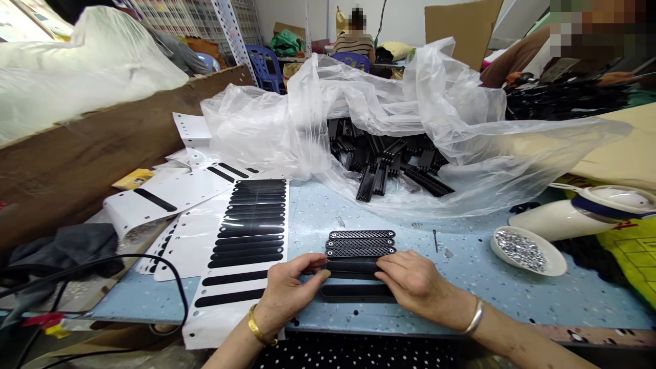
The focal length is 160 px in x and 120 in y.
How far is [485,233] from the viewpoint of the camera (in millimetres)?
382

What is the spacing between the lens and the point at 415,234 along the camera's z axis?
369mm

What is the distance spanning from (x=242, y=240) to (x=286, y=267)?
16.3cm

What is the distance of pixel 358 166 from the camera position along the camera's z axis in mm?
465

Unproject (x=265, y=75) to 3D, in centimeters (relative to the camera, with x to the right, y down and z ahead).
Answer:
(-84.9, -175.0, 198.4)

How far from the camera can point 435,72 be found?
0.246m

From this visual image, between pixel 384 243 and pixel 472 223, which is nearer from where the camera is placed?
pixel 384 243

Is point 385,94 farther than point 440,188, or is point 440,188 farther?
point 385,94

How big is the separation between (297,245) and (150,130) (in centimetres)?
58.6

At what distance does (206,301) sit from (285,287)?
173 millimetres

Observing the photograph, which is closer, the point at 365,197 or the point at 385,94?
the point at 365,197

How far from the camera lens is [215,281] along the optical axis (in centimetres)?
28.3

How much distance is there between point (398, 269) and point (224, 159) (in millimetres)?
511

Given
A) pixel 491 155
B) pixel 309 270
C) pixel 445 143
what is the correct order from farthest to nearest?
1. pixel 491 155
2. pixel 445 143
3. pixel 309 270

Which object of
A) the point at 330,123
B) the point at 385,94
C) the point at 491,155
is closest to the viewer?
the point at 491,155

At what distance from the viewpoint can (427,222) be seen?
1.290ft

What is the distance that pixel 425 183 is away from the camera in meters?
0.456

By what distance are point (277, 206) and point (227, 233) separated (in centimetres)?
12.3

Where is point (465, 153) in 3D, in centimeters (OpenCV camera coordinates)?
(32.4, -9.7, 39.7)

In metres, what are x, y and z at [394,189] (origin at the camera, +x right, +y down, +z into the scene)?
(0.175, 0.024, 0.468)

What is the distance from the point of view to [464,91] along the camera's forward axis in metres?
0.299

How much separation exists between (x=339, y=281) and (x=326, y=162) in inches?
13.36

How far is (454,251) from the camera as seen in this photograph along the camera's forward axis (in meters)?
0.344
